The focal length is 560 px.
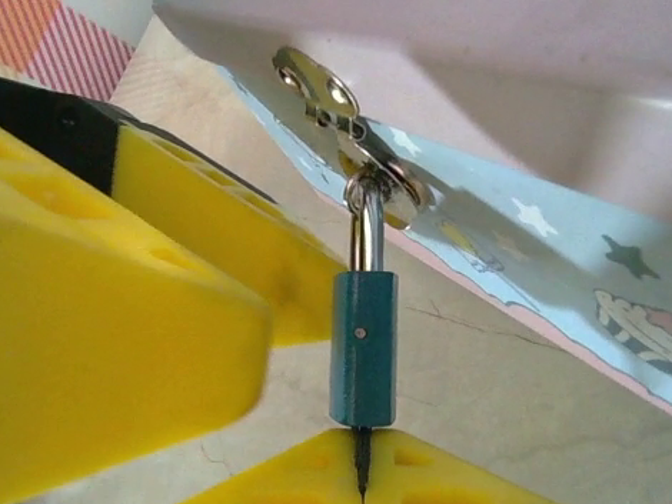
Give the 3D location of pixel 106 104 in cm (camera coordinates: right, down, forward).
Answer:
(-5.6, -3.6, 13.9)

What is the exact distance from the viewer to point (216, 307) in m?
0.064

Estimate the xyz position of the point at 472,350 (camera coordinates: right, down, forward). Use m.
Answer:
(0.042, 0.030, 0.170)

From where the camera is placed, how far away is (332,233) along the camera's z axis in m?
0.240

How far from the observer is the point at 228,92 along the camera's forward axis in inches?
14.88

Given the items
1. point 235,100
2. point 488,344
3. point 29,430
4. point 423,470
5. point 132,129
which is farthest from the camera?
point 235,100

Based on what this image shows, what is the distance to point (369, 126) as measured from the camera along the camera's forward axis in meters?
0.091

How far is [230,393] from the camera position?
0.067m

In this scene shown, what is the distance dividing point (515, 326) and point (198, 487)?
0.529ft

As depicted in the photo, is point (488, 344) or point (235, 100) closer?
point (488, 344)

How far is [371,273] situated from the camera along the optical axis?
0.090 metres

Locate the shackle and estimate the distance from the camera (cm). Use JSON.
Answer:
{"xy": [363, 224], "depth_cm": 9.5}

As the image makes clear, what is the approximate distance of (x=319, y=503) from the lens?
70mm

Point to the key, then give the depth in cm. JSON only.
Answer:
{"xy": [361, 456], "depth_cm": 8.0}

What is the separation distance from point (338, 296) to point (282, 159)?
0.209 metres

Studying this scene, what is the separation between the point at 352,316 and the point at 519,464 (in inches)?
3.44

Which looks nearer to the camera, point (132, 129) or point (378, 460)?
point (378, 460)

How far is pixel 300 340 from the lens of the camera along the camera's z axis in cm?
11.6
